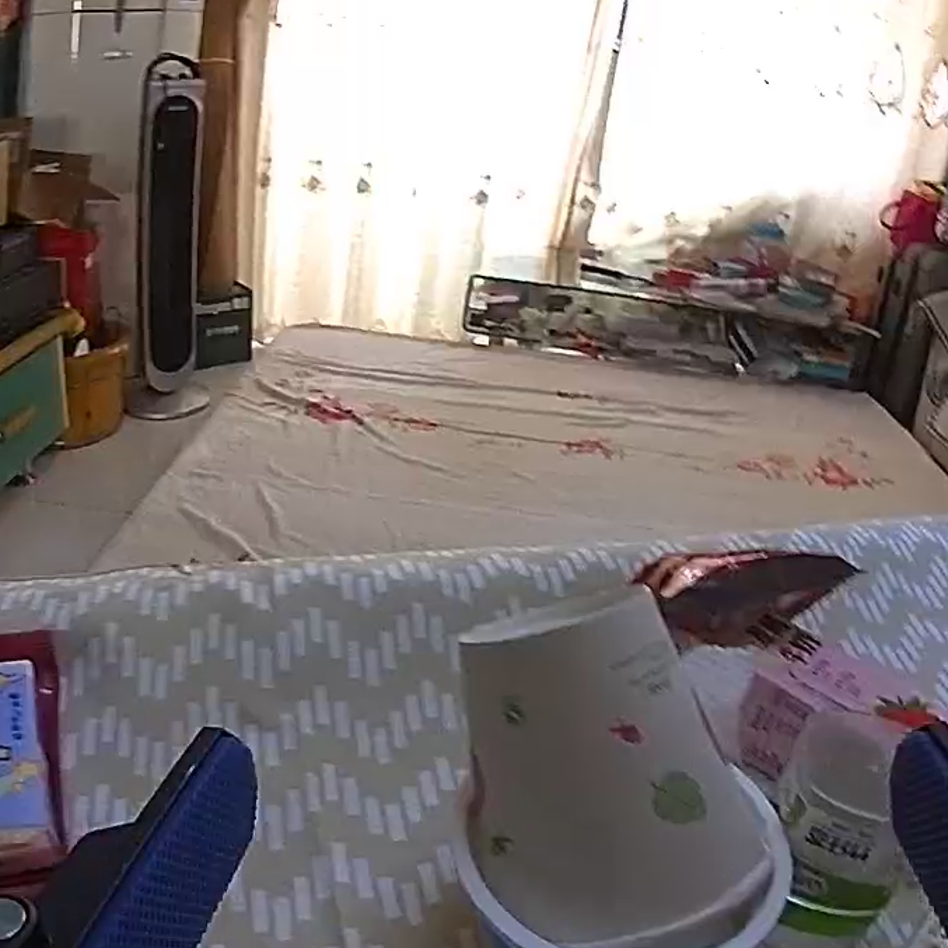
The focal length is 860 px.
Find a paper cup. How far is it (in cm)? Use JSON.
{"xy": [612, 831], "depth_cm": 19.6}
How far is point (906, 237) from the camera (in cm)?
249.9
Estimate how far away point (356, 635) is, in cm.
32.7
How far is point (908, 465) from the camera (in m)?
2.06
